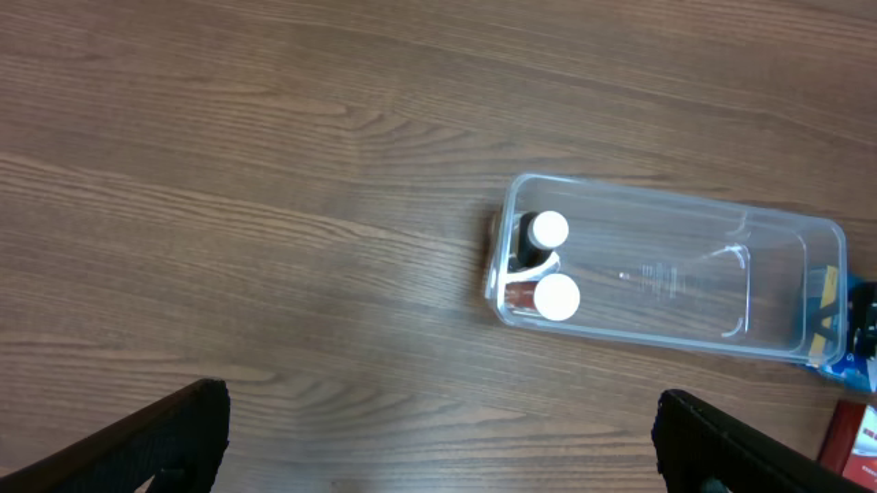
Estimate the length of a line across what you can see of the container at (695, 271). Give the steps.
Physical size: about 14.0 cm
Edges: (661, 345), (681, 196)
Apparent size = sqrt((681 - 661)^2 + (345 - 196)^2) = 150 px
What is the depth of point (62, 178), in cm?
43.7
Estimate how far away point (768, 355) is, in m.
0.396
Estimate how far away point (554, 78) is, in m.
0.507
